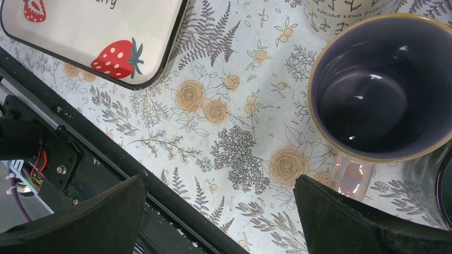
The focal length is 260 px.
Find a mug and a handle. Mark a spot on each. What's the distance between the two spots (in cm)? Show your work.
Mug: at (392, 96), depth ≈ 24.1 cm
Handle: at (353, 170), depth ≈ 25.9 cm
Gap in the image plane ≈ 7.6 cm
Depth gap = 25.9 − 24.1 = 1.8 cm
Total distance = √(gap in the image plane² + depth gap²) = √(7.6² + 1.8²) = 7.8 cm
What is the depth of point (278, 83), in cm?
28.6
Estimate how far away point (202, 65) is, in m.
0.320
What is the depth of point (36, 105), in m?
0.433
